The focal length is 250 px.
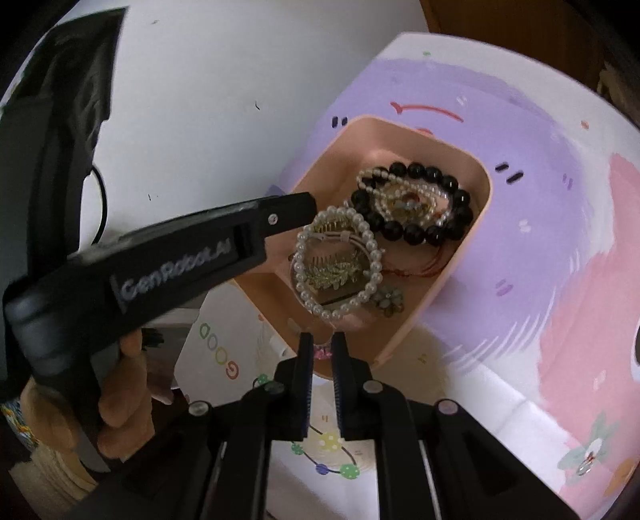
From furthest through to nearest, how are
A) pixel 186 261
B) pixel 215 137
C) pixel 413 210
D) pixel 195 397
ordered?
1. pixel 215 137
2. pixel 195 397
3. pixel 413 210
4. pixel 186 261

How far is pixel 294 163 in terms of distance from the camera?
0.842 feet

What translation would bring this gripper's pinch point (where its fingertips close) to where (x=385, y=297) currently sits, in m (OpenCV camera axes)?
(0.043, -0.022, 0.036)

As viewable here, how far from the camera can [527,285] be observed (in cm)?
13.1

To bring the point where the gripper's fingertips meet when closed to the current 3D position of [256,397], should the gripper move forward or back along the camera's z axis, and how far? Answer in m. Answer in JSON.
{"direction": "back", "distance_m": 0.059}

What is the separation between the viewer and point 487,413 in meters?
0.12

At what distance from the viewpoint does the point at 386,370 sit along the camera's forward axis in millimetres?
168

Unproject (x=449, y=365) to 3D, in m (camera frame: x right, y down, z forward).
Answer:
(0.091, 0.064, 0.148)

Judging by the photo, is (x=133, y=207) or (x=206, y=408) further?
(x=133, y=207)

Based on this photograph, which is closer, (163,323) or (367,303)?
(367,303)

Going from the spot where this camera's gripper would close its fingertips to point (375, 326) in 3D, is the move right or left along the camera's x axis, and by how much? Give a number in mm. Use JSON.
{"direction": "right", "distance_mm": 39}

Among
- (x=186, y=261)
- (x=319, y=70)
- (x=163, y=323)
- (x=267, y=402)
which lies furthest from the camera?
(x=319, y=70)

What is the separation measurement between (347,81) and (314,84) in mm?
162

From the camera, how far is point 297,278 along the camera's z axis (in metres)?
0.18

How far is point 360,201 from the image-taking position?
184 mm

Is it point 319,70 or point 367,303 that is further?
point 319,70

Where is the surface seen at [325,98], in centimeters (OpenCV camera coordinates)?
(1.6, -60.6, 67.7)

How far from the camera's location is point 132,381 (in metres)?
0.07

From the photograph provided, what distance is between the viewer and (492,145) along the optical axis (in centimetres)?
15.9

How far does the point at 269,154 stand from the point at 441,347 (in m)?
0.72

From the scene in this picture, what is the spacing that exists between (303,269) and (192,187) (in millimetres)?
564

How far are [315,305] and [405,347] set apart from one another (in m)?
0.07

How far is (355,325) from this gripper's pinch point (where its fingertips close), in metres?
0.06

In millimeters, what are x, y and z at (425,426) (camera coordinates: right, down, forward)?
(32, 47, 61)

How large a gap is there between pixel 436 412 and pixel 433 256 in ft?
0.41

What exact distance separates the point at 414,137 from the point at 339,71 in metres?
0.77

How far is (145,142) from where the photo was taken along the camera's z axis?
1.322 ft
